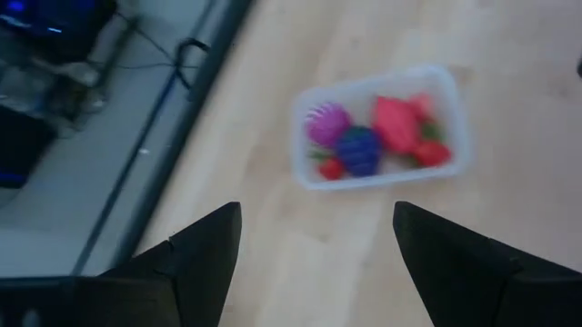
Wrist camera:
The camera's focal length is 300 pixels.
For the strawberry at (395, 123), the width is 5 centimeters.
The longest measurement of the container at (427, 78) is around 18 centimeters.
The z-distance from the camera to the container at (427, 78) is 32 centimeters.
